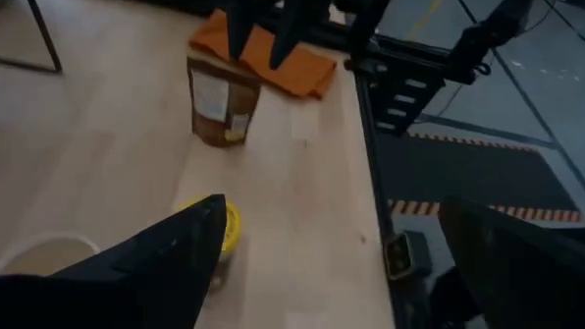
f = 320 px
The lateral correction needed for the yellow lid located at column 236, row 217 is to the left.
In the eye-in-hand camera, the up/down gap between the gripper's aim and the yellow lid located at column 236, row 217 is seventy-three millimetres down.
